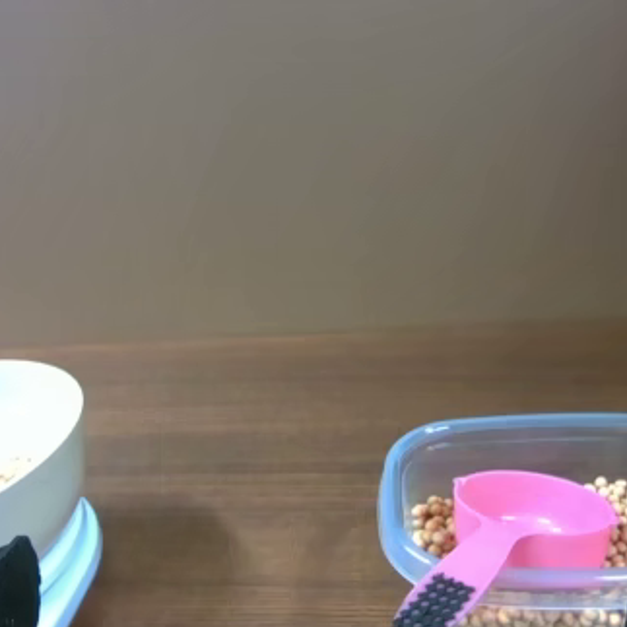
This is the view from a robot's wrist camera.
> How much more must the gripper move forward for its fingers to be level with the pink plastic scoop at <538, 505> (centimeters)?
18.9cm
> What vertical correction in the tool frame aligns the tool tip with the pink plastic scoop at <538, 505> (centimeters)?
Down: 13.6cm
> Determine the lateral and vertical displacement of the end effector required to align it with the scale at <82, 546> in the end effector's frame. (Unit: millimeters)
Left: 143mm, then down: 167mm
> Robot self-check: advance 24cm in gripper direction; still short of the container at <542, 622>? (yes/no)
No
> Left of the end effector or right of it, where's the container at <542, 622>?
Right
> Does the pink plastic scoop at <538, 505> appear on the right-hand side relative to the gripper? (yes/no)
Yes
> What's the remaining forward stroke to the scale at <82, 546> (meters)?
0.191m
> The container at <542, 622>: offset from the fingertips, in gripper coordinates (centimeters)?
Right: 8.0cm, then down: 13.7cm, then forward: 11.6cm
